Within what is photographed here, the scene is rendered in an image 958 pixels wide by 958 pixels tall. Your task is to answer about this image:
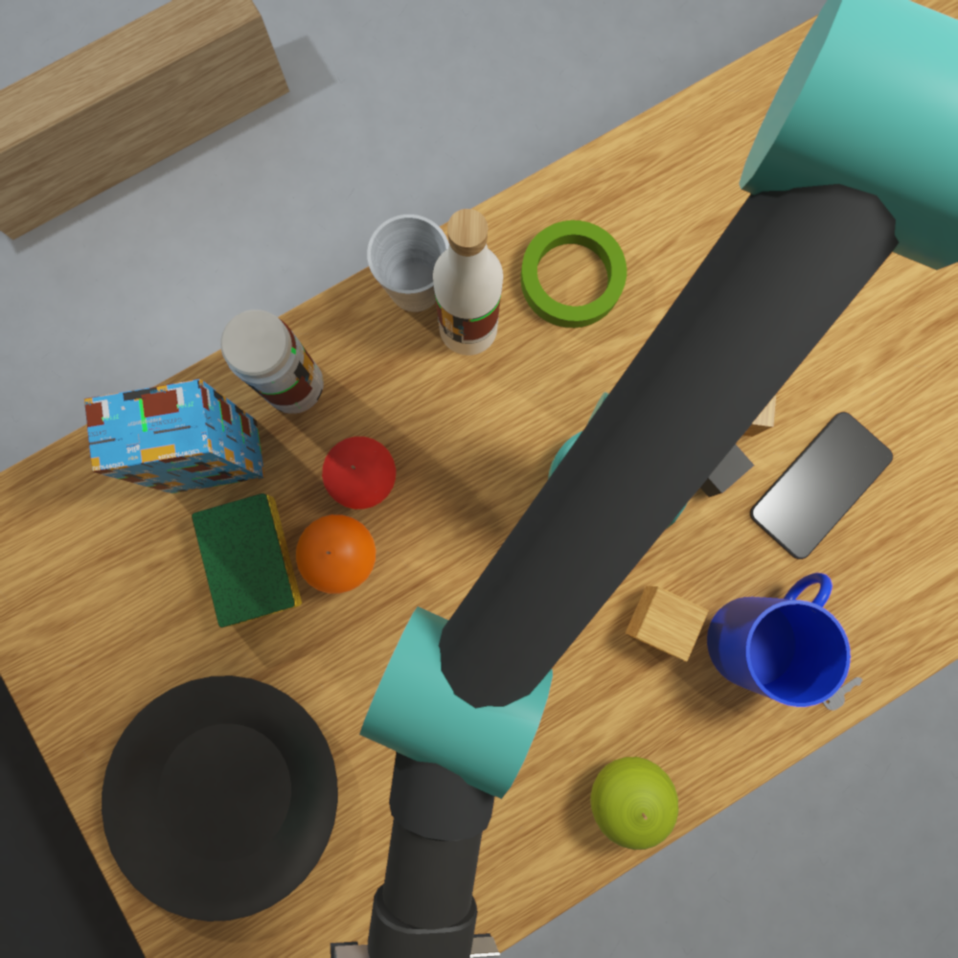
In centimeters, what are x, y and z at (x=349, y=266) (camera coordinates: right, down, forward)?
(-29.7, -48.6, 176.8)

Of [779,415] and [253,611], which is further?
[779,415]

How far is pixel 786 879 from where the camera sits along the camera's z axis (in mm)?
1615

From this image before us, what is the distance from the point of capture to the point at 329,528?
0.710 meters

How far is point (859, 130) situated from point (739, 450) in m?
0.486

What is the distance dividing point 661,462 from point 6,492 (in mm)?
699

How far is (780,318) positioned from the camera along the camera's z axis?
1.042 feet

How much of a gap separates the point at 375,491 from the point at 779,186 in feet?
1.593

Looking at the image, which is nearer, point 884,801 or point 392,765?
point 392,765

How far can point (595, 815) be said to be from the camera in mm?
699

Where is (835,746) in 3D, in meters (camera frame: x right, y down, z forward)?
(0.762, 0.572, 1.649)

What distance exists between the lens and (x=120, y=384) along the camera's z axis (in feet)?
5.671

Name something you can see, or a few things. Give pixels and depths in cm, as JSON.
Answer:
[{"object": "key", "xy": [839, 696], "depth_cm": 75.5}]

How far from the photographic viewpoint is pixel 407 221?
0.732m

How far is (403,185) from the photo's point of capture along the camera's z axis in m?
1.794

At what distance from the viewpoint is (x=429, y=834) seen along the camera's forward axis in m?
0.438

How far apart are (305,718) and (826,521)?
0.546 m

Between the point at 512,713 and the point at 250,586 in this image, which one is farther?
the point at 250,586
